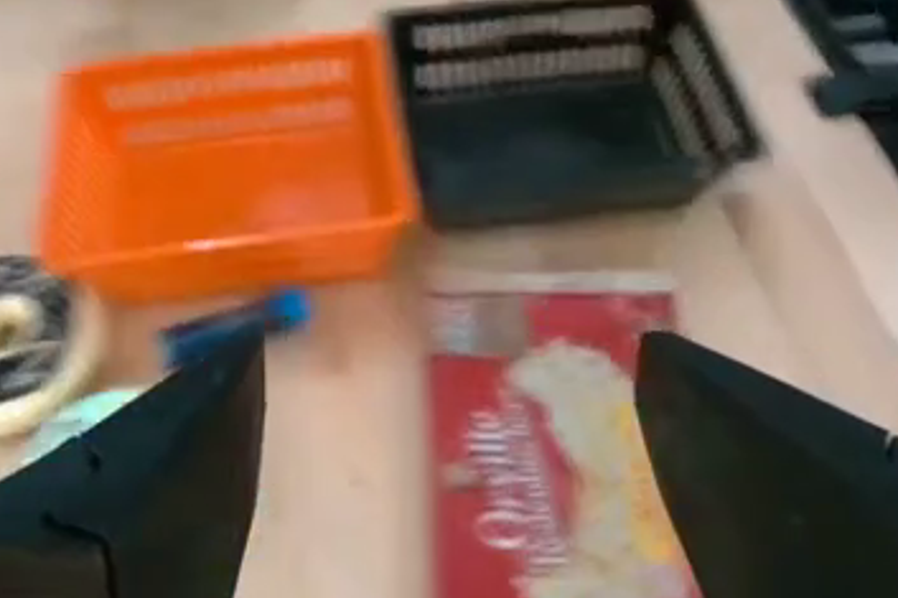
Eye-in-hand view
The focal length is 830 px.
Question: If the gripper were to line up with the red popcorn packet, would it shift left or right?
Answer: right

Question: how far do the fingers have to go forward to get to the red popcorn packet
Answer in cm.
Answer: 13.4 centimeters

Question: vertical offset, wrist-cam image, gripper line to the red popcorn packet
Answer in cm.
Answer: 17.1 centimeters down

